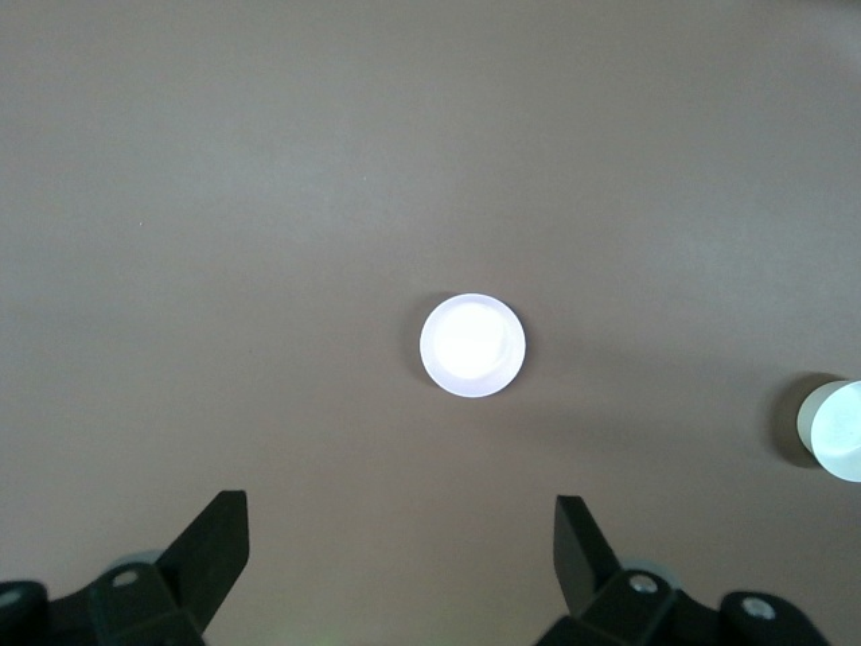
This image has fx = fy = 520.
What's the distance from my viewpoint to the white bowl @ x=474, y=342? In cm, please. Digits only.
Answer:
63.8
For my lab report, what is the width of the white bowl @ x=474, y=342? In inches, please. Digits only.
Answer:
4.9
